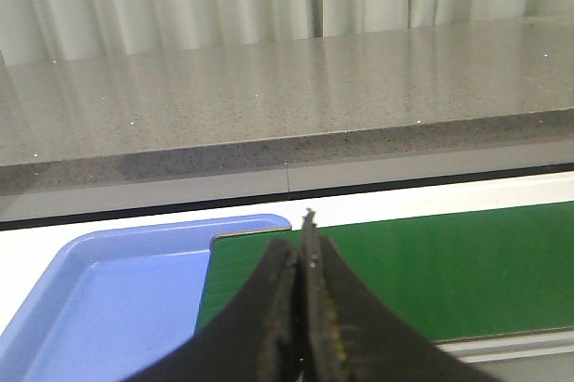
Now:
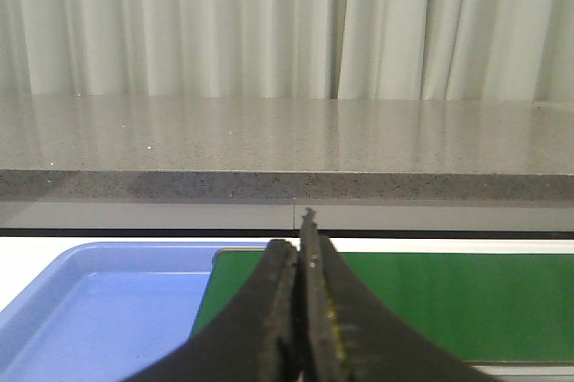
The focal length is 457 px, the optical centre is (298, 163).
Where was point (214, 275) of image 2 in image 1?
[213, 262]
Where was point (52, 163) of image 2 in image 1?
[36, 154]
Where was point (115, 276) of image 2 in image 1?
[118, 263]
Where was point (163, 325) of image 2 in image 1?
[170, 312]
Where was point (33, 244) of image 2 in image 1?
[32, 237]
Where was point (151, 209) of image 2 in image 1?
[144, 188]
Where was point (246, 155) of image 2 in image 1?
[232, 122]
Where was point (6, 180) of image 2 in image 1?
out of view
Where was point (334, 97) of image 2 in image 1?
[319, 34]
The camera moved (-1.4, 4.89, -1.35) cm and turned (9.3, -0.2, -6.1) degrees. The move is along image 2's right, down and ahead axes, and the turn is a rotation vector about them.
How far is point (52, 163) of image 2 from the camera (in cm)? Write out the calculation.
In image 1: (36, 154)
Lens distortion: small
Without the rotation = (36, 154) rotated by (-9.3, 0.2, 6.1) degrees = (35, 200)
Shift in y = 200 - 163 = 37 px
Pixels from centre = 200 - 163 = 37 px
Depth = (focal length · move down - pixels from centre · move ahead) / shift = (457 · 4.89 - 37 · (-1.35)) / 37 = (2234.73 - (-49.95)) / 37 = 2284.68 / 37 = 61.7 cm
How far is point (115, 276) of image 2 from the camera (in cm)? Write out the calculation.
In image 1: (118, 263)
Lens distortion: small
Without the rotation = (118, 263) rotated by (-9.3, 0.2, 6.1) degrees = (97, 323)
Shift in y = 323 - 276 = 47 px
Pixels from centre = 323 - 163 = 160 px
Depth = (focal length · move down - pixels from centre · move ahead) / shift = (457 · 4.89 - 160 · (-1.35)) / 47 = (2234.73 - (-216)) / 47 = 2450.73 / 47 = 52.1 cm
